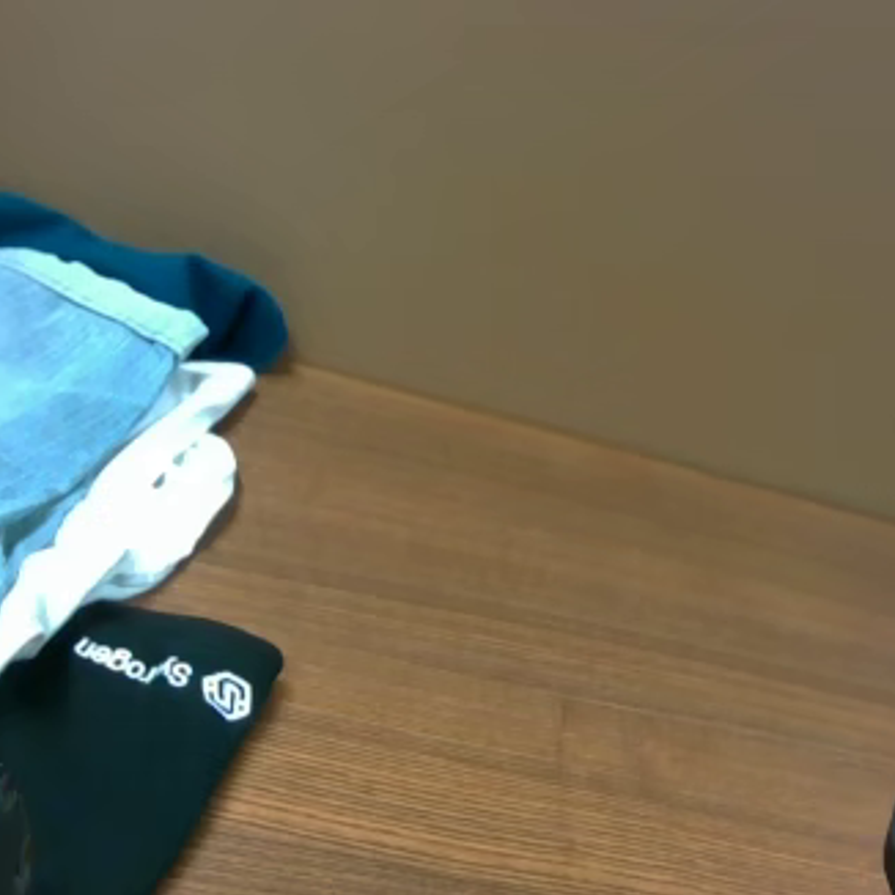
### Does a 280mm forward stroke of the gripper carry the fingertips past the black garment at [100, 723]?
Yep.

### If the robot's other arm moved the black garment at [100, 723] into line with this gripper, toward which side of the image would it move it?
right

